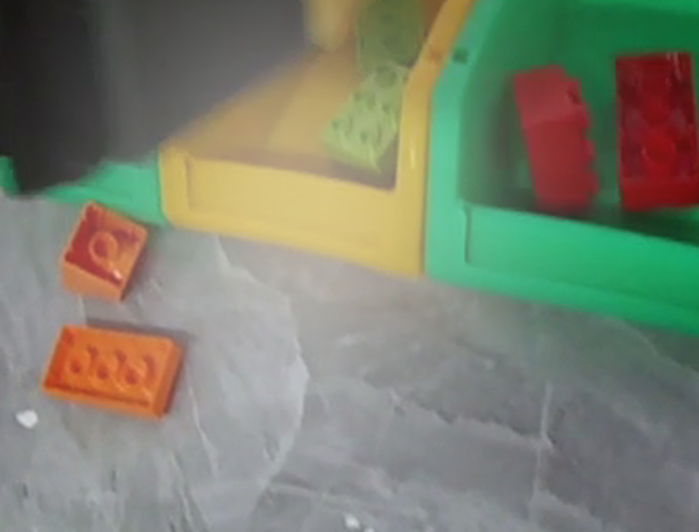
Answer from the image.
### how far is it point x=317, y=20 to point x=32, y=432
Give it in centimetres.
30.0

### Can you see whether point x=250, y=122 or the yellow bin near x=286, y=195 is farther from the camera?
point x=250, y=122

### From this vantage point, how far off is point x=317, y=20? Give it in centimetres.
13.5

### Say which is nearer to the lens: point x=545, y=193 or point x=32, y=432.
point x=545, y=193

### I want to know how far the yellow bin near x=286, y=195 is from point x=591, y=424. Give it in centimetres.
14.0

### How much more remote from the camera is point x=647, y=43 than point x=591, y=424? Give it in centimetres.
7.2

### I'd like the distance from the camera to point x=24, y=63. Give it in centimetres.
12.9

